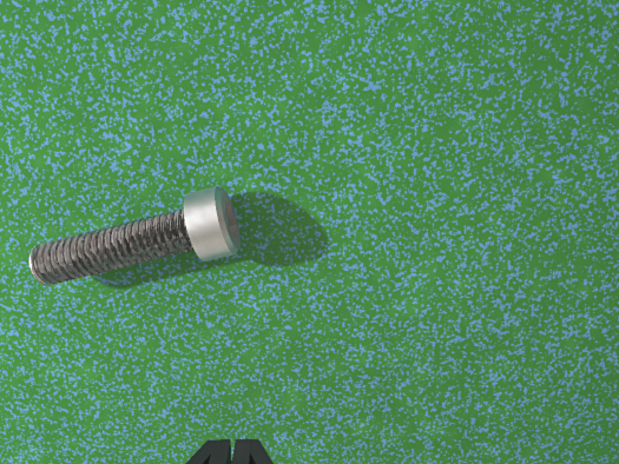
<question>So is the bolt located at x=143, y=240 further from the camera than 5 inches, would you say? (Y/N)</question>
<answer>Y.</answer>
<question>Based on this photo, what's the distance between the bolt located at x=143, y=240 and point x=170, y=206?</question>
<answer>Measured in 3D, the distance from the bolt located at x=143, y=240 to point x=170, y=206 is 1 inch.</answer>
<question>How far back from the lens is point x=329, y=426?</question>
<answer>Point x=329, y=426 sits 9 inches from the camera.</answer>
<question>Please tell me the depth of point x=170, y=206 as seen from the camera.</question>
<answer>The camera is separated from point x=170, y=206 by 8 inches.</answer>
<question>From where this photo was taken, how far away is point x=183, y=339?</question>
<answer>Point x=183, y=339 lies at roughly 9 inches from the camera.</answer>
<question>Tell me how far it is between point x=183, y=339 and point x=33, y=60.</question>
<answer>Point x=33, y=60 lies at a distance from point x=183, y=339 of about 6 inches.</answer>
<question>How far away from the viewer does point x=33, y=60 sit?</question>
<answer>The distance from the camera to point x=33, y=60 is 7 inches.</answer>
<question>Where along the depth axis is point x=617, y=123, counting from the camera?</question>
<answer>Looking through the camera, point x=617, y=123 is about 8 inches away.</answer>
